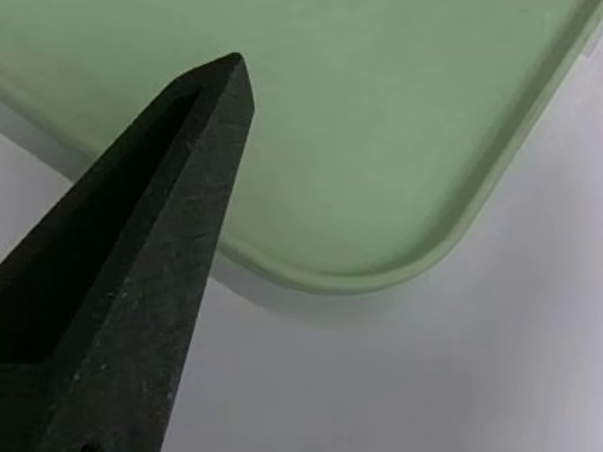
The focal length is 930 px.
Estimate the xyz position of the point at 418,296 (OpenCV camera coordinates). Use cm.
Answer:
(2.8, 1.7, 22.1)

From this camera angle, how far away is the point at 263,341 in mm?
212

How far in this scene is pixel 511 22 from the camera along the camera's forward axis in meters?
0.251

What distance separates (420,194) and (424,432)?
56 millimetres

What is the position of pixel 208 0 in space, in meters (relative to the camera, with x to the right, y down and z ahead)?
(-0.023, -0.057, 0.239)

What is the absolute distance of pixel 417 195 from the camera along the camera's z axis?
0.228 m

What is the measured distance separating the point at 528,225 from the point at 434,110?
0.126 ft

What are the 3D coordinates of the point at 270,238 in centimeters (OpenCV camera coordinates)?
(-0.6, 0.2, 21.8)

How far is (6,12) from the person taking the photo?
230mm

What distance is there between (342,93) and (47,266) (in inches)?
6.02

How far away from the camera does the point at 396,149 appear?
23.1 cm

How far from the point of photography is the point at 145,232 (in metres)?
0.090

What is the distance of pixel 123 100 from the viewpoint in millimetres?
226

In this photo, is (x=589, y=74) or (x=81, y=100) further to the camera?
(x=589, y=74)

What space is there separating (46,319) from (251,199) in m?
0.134

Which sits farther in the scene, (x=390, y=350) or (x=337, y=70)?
(x=337, y=70)

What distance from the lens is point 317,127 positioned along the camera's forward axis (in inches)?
9.06

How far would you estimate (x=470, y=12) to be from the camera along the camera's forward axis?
0.249 meters

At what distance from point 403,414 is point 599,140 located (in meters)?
0.093
